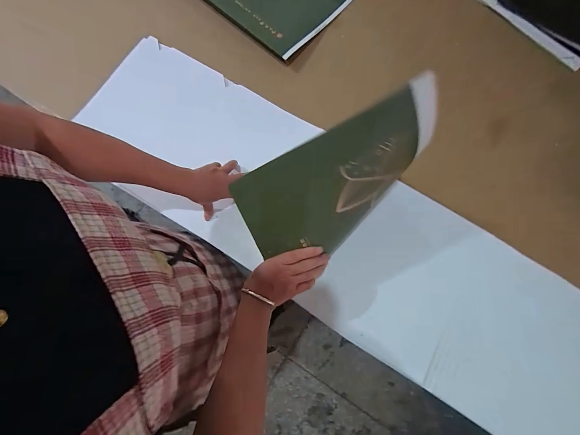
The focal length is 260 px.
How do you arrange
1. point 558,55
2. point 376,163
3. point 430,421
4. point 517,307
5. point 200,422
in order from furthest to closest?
point 430,421, point 558,55, point 517,307, point 376,163, point 200,422

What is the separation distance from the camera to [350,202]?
0.434 m

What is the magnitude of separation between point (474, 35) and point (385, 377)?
4.374 feet

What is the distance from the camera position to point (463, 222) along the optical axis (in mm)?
589

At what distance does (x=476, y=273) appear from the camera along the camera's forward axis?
1.878 feet

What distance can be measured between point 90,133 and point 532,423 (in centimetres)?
85.7

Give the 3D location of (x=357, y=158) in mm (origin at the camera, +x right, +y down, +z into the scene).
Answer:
(106, -92, 416)

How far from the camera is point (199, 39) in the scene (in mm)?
784

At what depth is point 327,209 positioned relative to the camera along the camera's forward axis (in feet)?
1.593

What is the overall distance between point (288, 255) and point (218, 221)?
23.5 centimetres

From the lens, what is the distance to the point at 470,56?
2.500 feet

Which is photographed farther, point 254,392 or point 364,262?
point 364,262

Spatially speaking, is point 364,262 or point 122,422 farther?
point 364,262

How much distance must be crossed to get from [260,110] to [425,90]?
16.38 inches

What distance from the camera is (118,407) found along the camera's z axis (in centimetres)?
15.5

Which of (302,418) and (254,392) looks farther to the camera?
(302,418)

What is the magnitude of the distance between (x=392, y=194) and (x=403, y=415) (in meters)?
1.149

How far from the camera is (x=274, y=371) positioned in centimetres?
123.0

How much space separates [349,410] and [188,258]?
1198 millimetres

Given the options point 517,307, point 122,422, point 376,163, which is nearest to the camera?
point 122,422

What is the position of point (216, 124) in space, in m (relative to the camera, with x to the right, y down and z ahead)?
(-0.198, -0.252, 0.715)

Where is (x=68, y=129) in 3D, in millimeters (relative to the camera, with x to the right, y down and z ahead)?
(-295, -118, 353)

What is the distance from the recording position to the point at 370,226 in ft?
2.106
